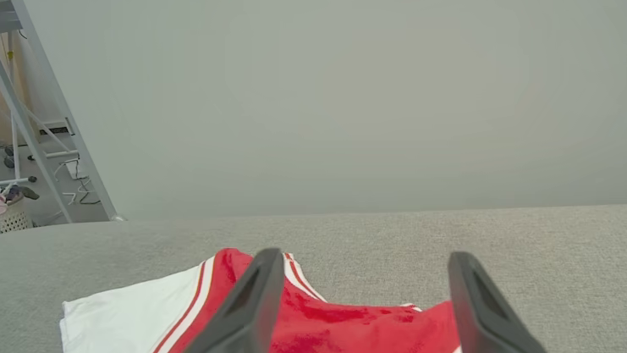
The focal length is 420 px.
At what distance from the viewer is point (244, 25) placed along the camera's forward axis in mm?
667

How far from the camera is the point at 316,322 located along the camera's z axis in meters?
0.28

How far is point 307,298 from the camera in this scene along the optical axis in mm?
308

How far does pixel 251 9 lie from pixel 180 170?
0.33 meters

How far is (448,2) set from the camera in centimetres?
56.0

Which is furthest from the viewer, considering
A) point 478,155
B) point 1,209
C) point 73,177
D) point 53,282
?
point 73,177

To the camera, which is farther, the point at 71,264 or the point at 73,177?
the point at 73,177

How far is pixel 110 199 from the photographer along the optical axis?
36.11 inches

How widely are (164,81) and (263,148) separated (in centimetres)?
20.1

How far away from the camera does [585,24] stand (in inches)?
20.33

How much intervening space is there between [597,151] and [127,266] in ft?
2.06

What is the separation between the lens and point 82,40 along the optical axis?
2.531 feet

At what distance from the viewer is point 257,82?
69.7cm

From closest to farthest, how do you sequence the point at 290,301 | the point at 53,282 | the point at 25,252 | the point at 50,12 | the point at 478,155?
the point at 290,301 < the point at 53,282 < the point at 25,252 < the point at 478,155 < the point at 50,12

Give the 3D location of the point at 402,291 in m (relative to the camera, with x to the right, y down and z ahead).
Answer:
(0.070, 0.091, 0.319)

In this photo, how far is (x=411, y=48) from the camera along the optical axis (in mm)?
599

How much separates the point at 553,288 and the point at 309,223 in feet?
0.86

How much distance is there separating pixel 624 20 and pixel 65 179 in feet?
7.85

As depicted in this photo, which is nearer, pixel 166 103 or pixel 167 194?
pixel 166 103

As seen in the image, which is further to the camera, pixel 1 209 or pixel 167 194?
pixel 1 209

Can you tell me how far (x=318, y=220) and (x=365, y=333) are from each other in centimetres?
27.7

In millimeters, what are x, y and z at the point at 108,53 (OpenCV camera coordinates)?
(-349, -208, 767)

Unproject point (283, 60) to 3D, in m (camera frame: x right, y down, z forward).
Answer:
(-0.045, -0.176, 0.668)
